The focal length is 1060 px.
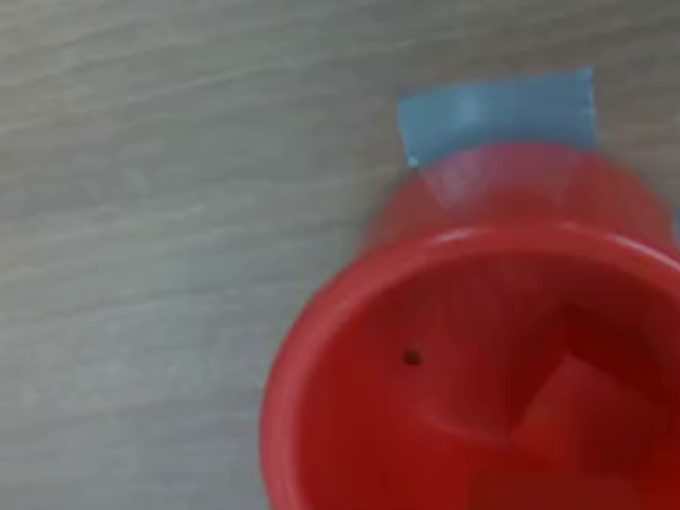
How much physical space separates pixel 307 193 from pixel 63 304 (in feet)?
0.240

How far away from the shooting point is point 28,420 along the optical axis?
0.960 feet

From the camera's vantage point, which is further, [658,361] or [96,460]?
[96,460]

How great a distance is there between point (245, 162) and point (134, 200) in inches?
1.20

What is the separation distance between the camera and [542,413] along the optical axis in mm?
232

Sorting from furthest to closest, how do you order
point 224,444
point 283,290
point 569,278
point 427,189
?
point 224,444 → point 283,290 → point 569,278 → point 427,189

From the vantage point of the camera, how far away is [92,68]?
25.0 centimetres

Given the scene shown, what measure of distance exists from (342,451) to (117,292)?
3.24 inches

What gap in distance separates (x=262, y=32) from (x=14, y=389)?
12.2 cm

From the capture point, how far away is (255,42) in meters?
0.241

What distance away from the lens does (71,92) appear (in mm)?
253

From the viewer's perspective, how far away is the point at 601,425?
0.230 m

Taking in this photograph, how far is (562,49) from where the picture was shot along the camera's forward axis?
0.759ft

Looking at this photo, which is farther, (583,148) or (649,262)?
(583,148)

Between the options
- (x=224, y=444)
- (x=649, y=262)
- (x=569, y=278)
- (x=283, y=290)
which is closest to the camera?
(x=649, y=262)

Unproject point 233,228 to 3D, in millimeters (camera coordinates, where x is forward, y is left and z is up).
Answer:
(261, 26, 7)

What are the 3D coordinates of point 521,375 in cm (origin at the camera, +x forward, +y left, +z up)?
(24.9, -4.2, -2.8)

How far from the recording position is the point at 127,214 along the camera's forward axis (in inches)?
10.36

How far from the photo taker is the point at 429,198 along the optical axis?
0.699 feet

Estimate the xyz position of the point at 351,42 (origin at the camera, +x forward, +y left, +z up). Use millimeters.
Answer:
(238, -3, 48)

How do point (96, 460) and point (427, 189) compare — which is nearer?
point (427, 189)

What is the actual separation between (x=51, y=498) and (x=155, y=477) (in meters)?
0.032

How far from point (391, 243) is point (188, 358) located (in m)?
0.114
